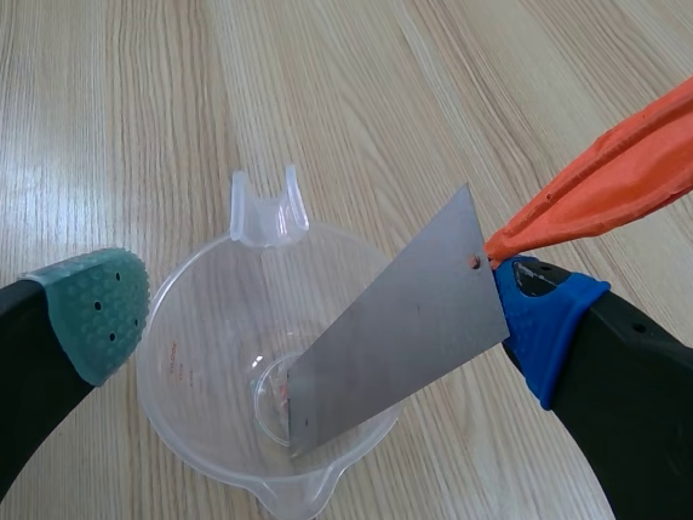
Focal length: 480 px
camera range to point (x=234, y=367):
25 cm.
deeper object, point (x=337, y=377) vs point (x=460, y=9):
Point (x=460, y=9).
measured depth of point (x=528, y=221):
10 cm.
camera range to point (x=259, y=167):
31 cm.
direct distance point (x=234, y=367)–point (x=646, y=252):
25 cm.
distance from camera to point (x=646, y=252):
27 cm.
